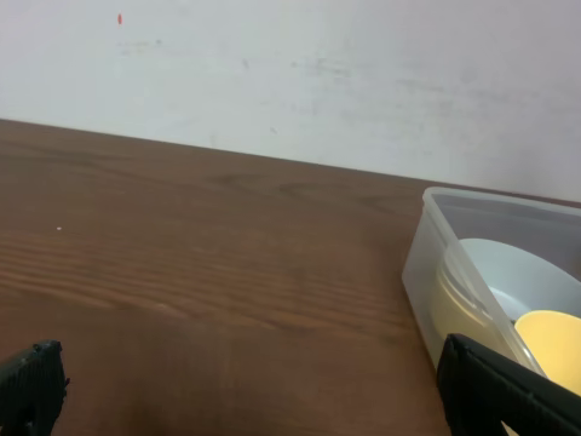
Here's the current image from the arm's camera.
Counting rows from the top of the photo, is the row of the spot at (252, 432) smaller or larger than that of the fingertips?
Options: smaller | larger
larger
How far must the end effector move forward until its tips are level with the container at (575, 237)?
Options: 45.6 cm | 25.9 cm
25.9 cm
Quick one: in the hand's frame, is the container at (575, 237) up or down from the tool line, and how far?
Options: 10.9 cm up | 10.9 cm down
10.9 cm down
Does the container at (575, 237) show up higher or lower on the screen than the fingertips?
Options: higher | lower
higher
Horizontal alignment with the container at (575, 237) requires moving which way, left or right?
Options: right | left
right
